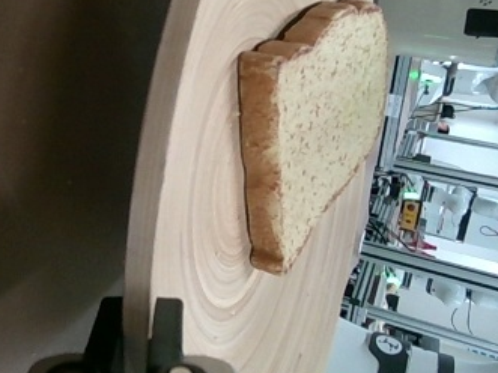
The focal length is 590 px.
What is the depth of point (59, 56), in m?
0.195
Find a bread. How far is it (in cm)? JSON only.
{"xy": [310, 83], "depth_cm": 22.8}
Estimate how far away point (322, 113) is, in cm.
24.7
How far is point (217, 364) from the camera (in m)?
0.136
